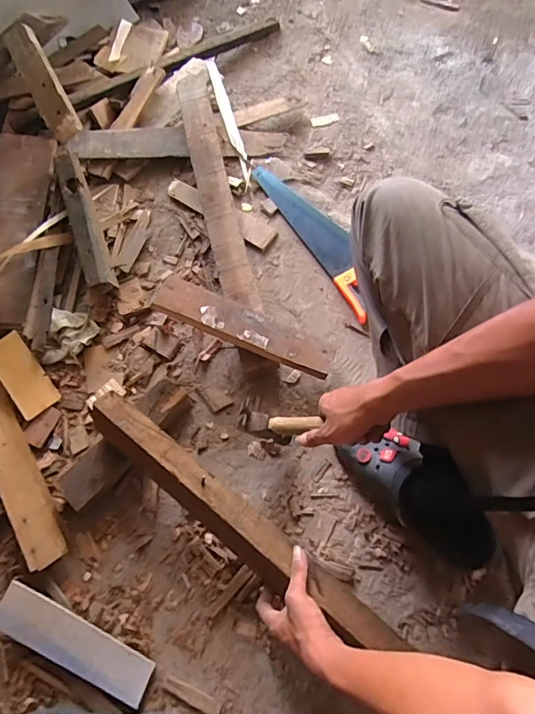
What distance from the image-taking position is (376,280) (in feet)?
1.766

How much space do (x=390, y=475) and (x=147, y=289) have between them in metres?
0.537

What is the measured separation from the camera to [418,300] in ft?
1.700

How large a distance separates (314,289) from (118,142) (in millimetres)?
550

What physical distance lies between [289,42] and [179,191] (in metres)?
0.584

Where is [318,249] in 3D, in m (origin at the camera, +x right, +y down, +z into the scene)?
(0.098, -0.214, 0.881)

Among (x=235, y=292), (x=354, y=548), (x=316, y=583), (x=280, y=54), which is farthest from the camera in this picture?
(x=280, y=54)

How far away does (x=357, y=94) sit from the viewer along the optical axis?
1049 millimetres

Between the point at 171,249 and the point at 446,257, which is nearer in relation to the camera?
the point at 446,257

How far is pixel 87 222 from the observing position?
2.684 ft

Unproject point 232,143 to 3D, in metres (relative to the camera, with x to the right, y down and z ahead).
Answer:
(-0.079, -0.474, 0.952)

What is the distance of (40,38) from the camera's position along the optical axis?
0.907 meters

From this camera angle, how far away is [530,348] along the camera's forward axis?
402 millimetres

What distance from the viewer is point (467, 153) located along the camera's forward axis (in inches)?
39.26

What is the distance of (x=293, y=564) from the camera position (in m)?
0.605

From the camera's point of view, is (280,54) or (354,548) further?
(280,54)

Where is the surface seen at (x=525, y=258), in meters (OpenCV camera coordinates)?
(0.269, -0.106, 0.491)

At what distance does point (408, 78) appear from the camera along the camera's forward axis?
108.3 cm

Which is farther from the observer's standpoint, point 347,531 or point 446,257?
point 347,531

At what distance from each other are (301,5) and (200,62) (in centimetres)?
42.4

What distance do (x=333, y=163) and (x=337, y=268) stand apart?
295mm

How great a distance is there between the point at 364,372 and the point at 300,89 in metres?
0.739

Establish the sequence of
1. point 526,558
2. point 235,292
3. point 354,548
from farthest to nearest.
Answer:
point 235,292 → point 354,548 → point 526,558
